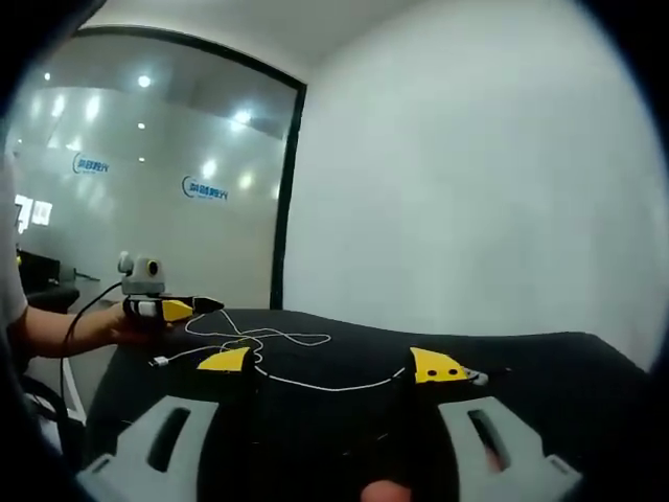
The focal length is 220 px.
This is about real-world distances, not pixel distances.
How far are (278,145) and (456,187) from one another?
1029 mm

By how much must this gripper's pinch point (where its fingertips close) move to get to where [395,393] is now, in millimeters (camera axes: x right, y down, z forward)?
(66, 117, 91)

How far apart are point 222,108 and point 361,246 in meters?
1.06

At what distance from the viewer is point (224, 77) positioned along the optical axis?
2.989 ft

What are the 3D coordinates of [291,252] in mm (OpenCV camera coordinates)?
(-200, 8, 1086)

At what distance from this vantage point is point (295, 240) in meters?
1.07

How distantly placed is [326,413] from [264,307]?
3.189ft

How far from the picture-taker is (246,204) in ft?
3.42

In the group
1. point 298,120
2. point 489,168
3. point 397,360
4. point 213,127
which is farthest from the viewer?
point 298,120

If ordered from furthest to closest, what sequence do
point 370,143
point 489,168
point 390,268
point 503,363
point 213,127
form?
point 213,127 > point 370,143 > point 390,268 > point 489,168 > point 503,363

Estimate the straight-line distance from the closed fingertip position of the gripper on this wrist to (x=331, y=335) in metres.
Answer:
0.44

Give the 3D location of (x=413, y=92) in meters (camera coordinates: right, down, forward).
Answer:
(0.326, -0.630, 0.670)

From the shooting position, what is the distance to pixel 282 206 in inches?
46.04

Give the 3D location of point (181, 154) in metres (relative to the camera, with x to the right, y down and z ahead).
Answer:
(-0.708, -0.457, 0.795)

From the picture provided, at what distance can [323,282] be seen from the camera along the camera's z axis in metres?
0.89

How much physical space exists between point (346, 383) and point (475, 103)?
0.83m

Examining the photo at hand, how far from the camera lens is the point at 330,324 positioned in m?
0.70

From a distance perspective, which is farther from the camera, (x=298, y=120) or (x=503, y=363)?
(x=298, y=120)

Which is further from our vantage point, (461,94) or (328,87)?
(328,87)

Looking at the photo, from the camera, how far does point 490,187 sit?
0.47 metres

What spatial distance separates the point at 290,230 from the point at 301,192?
0.661 feet

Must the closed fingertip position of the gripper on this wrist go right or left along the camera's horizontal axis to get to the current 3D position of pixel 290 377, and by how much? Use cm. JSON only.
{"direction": "left", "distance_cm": 6.8}

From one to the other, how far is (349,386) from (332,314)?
0.58 meters

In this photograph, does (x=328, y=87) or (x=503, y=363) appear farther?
(x=328, y=87)

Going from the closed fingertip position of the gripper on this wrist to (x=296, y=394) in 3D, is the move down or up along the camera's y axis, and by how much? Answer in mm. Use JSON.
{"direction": "down", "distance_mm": 113}

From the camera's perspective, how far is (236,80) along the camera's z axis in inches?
38.33

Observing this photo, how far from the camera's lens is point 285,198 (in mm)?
1173
